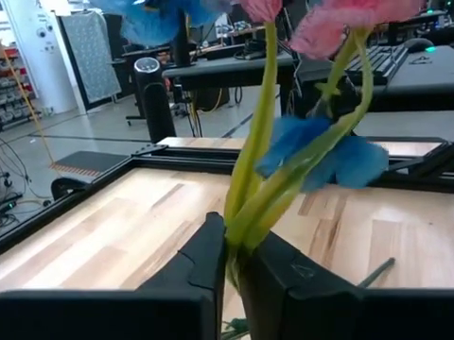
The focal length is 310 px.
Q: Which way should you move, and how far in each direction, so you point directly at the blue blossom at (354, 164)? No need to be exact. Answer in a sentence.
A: Move 3 centimeters right and 3 centimeters up to align with the blue blossom at (354, 164).
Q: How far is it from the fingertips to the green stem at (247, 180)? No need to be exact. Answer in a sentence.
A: Distance is 2 centimeters.
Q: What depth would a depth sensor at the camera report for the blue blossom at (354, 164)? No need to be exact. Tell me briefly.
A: Around 8 centimeters.
